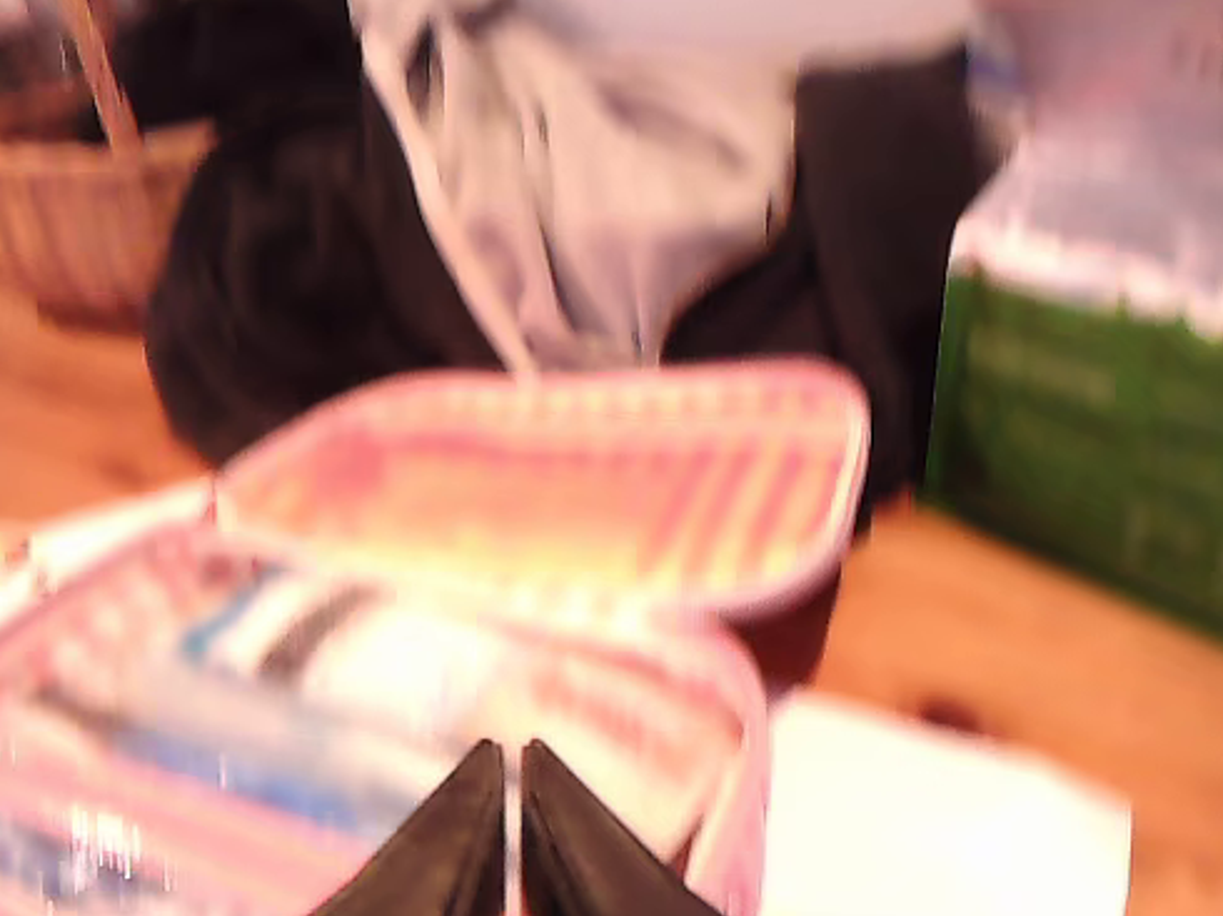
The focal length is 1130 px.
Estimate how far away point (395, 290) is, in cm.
62.0
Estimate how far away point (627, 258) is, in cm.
55.9
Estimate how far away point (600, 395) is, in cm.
53.2
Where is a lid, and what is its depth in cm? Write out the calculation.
Pixel: (685, 487)
Edge pixels: (231, 507), (859, 484)
Size in the image = √((859 - 231)² + (507 - 484)²) = 628 px
Physical size ≈ 24.4 cm
Distance from the camera = focal length · physical size / size in the image = 1130 · 24.4 / 628 = 43.9 cm
